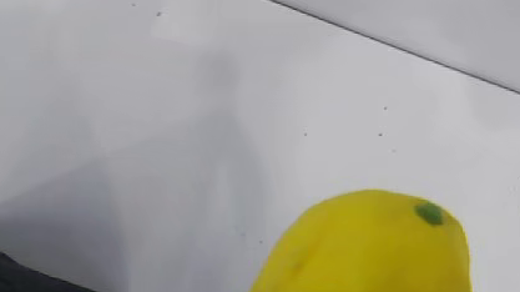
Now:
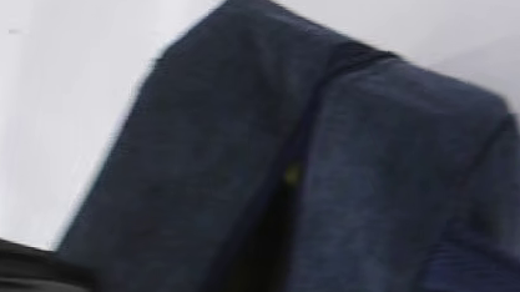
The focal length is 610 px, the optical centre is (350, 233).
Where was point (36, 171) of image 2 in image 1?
out of view
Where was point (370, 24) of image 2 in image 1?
[11, 159]
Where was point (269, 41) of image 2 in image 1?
out of view
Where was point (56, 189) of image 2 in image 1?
out of view
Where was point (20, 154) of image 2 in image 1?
out of view
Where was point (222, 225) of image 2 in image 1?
out of view
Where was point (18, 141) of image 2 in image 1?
out of view
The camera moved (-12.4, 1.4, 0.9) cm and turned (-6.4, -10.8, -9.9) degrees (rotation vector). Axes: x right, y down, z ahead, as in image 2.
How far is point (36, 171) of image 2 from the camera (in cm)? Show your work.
In image 1: out of view, so can't triangulate
Depth by eye ≈ 42.7 cm
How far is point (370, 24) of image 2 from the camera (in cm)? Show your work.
In image 1: (11, 159)
Lens distortion: small
Without the rotation = (11, 159) rotated by (6.4, 10.8, 9.9) degrees = (164, 52)
Shift in x = 164 − 370 = -206 px
Pixels from centre = 164 − 350 = -186 px
Depth = (focal length × move right − pixels from centre × move ahead) / shift = (610 × (-12.4) − (-186) × 0.9) / (-206) = (-7564 − (-167.4)) / (-206) = -7396.6 / (-206) = 35.9 cm
